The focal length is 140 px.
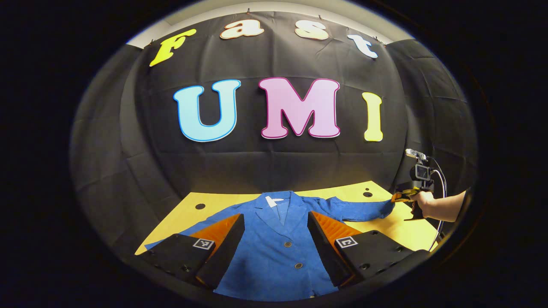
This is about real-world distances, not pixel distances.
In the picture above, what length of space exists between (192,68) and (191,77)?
6.4cm

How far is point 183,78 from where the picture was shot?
48.7cm

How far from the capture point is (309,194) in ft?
2.398

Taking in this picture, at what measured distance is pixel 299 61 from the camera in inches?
18.65

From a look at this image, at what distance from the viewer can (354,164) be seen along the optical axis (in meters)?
0.679

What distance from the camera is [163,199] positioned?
2.115 feet

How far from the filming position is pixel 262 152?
0.668 meters

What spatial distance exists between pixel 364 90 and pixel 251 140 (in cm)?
65.7

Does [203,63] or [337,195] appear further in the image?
[337,195]

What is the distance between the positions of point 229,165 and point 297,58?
700 mm

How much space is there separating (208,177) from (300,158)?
1.716 feet

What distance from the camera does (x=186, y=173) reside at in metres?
0.697

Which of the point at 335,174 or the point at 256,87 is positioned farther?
the point at 335,174

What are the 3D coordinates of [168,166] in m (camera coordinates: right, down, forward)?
(-0.667, 0.063, 0.678)

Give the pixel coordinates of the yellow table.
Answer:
[385, 231]

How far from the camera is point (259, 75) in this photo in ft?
1.690

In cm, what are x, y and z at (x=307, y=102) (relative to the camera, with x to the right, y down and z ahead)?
(15.4, -28.3, 55.5)
